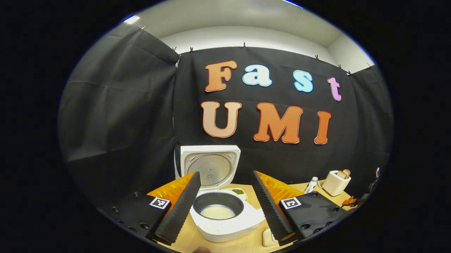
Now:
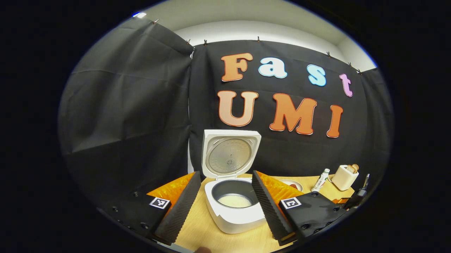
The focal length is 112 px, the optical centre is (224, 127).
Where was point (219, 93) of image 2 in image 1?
[202, 104]
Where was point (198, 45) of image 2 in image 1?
[184, 53]
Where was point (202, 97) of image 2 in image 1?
[185, 107]
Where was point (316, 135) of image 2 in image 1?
[303, 143]
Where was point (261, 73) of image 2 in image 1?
[245, 81]
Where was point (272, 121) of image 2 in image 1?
[256, 131]
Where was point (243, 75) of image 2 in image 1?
[227, 84]
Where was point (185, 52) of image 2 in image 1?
[171, 61]
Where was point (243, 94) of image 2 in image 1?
[226, 104]
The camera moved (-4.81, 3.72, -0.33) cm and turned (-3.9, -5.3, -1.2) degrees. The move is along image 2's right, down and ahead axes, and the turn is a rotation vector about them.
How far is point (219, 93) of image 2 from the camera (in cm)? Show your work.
In image 1: (202, 104)
Lens distortion: too large to triangulate
Depth ≈ 88.4 cm
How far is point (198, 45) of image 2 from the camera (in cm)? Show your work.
In image 1: (184, 53)
Lens distortion: too large to triangulate
Depth ≈ 88.0 cm
